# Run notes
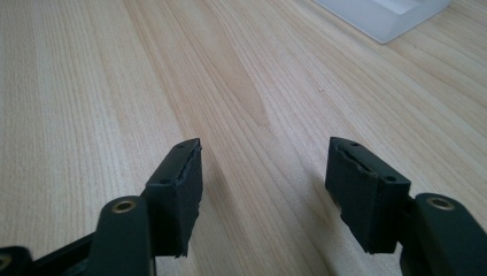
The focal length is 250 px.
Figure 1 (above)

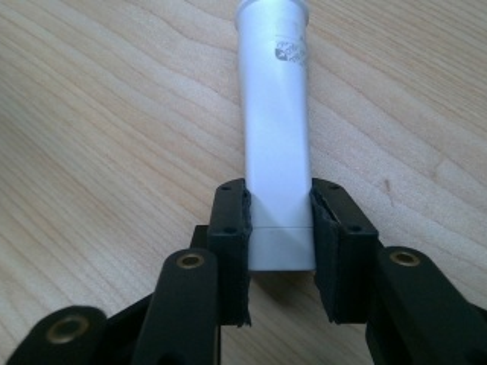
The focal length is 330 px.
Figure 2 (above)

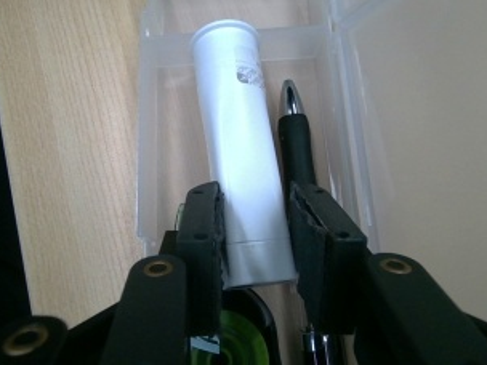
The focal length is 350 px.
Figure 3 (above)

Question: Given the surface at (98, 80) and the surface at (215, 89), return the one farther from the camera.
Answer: The surface at (98, 80)

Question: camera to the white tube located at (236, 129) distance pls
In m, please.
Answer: Around 0.099 metres

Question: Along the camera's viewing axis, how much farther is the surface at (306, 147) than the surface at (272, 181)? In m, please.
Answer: Around 0.030 metres

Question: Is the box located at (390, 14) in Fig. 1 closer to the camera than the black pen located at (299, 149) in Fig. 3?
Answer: No

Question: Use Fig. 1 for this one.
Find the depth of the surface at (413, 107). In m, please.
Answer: Around 0.128 metres

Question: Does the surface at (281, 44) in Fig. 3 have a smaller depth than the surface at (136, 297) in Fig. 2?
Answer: No

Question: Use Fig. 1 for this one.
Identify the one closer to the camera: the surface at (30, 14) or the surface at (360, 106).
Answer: The surface at (360, 106)

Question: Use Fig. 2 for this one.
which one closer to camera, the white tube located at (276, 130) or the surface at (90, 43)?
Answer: The white tube located at (276, 130)

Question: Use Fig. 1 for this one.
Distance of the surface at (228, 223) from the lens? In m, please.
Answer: Around 0.099 metres

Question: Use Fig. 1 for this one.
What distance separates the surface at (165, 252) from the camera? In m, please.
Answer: Around 0.067 metres

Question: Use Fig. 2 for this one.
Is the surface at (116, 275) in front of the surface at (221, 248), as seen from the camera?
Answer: No

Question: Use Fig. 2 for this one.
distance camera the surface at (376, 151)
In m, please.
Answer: Around 0.119 metres

